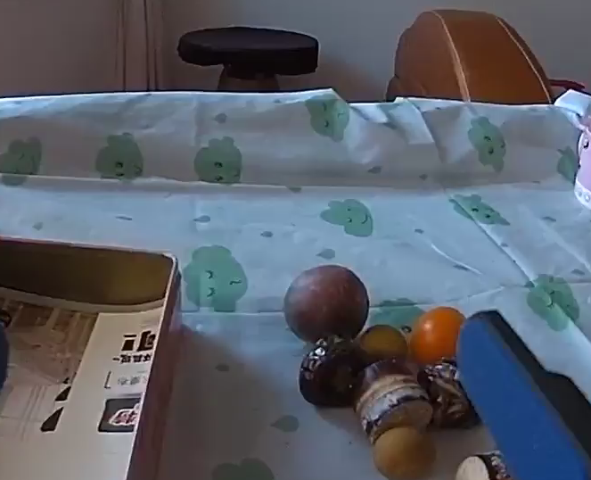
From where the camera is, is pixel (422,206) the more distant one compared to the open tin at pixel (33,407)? Yep
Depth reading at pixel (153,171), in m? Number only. 0.485
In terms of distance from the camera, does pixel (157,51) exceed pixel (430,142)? Yep
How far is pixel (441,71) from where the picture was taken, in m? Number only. 1.534
